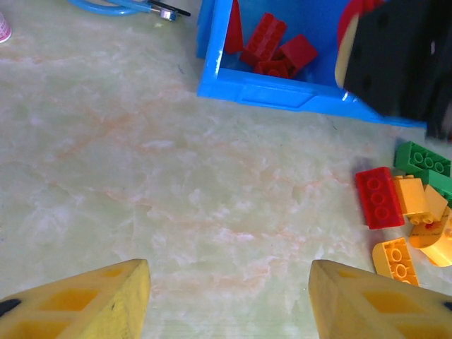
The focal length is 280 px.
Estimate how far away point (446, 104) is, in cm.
10.6
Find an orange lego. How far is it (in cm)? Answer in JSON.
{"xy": [391, 257], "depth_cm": 28.5}
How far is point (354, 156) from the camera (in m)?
0.332
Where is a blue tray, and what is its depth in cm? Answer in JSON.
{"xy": [228, 79], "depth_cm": 24.6}
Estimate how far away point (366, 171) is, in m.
0.309
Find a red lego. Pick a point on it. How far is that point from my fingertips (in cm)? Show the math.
Where the fingertips would meet: at (229, 256), depth ~ 9.5 cm
Red lego: at (378, 198), depth ~ 29.9 cm
Forward = object depth - fingertip depth = 29.9 - 9.5 = 20.4 cm
Right of the fingertips ~ 16.5 cm
Down from the fingertips ~ 0.1 cm
Distance = sqrt(forward**2 + right**2 + down**2) = sqrt(20.4**2 + 16.5**2 + 0.1**2) = 26.2 cm
